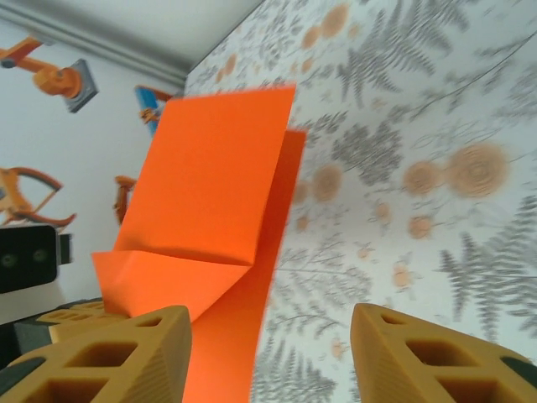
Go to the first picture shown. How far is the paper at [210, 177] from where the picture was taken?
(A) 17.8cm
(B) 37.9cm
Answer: (A)
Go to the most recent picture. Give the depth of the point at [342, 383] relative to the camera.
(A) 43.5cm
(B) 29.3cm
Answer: (B)
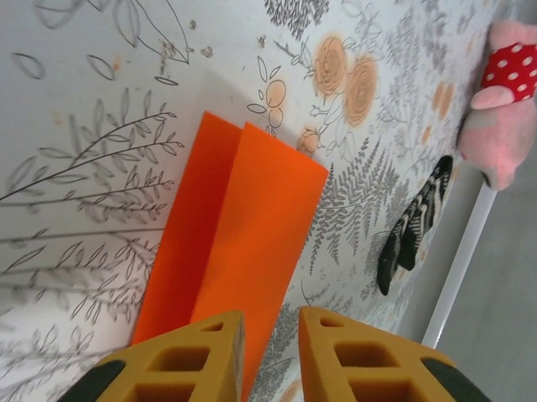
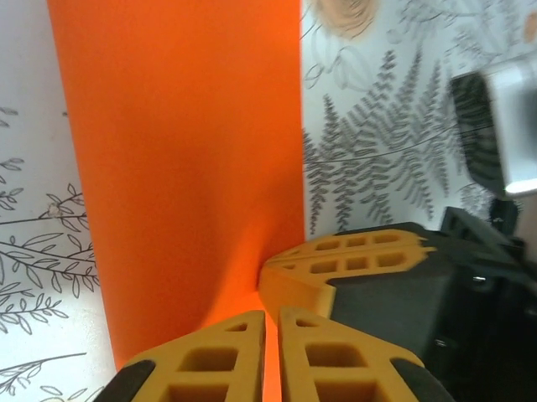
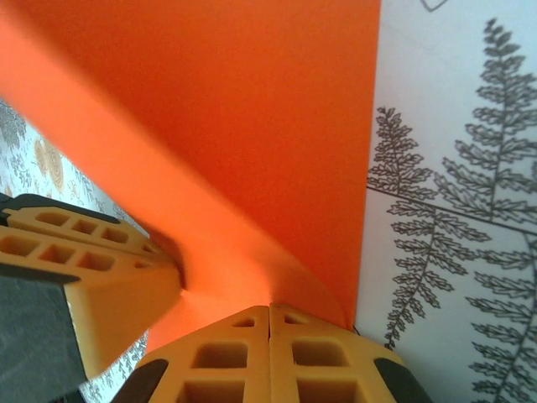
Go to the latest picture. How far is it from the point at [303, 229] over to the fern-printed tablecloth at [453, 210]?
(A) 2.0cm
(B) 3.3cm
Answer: (B)
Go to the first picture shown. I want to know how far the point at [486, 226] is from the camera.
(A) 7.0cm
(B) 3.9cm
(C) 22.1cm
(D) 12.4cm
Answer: (C)
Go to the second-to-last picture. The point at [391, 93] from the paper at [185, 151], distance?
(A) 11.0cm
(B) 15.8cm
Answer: (A)
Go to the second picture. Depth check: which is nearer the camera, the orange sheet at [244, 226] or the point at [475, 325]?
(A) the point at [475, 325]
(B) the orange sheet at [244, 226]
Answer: (B)
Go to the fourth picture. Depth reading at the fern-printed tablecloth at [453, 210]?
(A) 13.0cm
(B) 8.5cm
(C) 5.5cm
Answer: (C)
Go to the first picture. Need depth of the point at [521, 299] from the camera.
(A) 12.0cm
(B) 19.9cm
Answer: (B)
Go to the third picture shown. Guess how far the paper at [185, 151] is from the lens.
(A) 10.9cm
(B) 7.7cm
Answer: (A)
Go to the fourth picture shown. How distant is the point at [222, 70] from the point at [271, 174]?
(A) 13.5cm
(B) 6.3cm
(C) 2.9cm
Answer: (C)
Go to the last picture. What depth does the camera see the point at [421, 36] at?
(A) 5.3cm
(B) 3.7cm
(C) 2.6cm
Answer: (A)
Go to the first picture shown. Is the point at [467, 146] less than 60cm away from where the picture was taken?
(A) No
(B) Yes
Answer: (B)
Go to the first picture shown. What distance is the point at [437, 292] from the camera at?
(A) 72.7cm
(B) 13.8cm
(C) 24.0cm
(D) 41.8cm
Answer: (C)
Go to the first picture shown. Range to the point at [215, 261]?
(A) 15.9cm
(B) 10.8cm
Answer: (A)
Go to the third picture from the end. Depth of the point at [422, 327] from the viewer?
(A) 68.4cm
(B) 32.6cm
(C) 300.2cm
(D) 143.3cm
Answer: (A)
